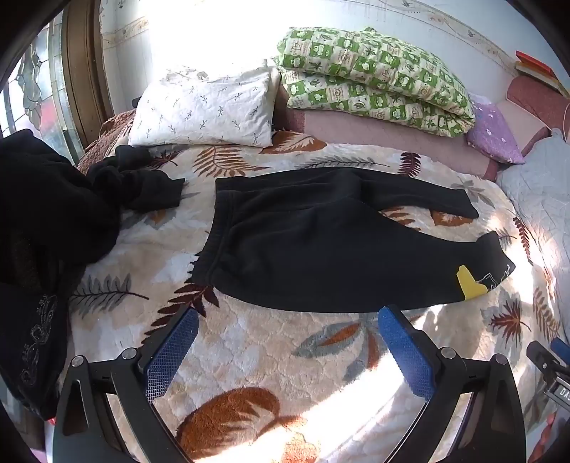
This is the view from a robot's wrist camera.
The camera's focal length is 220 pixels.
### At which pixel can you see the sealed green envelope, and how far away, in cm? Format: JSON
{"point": null, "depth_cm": null}

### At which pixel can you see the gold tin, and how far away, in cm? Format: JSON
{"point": null, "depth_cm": null}

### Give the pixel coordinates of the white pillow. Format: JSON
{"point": [202, 106]}

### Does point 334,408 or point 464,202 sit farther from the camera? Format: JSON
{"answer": "point 464,202"}

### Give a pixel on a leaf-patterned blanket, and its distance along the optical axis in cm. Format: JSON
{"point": [249, 349], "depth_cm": 20}

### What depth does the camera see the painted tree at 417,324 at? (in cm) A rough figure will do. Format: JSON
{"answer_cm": null}

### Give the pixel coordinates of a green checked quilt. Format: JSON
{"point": [374, 78]}

